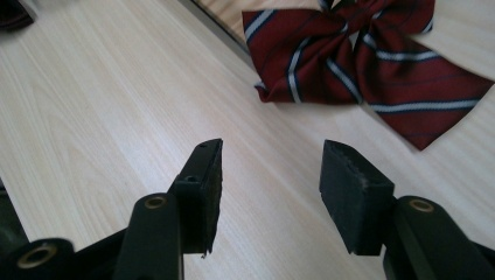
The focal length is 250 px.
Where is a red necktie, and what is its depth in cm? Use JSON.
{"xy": [390, 72], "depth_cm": 17.1}
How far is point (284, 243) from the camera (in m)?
0.167
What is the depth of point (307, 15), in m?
0.142
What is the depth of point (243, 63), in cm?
20.1
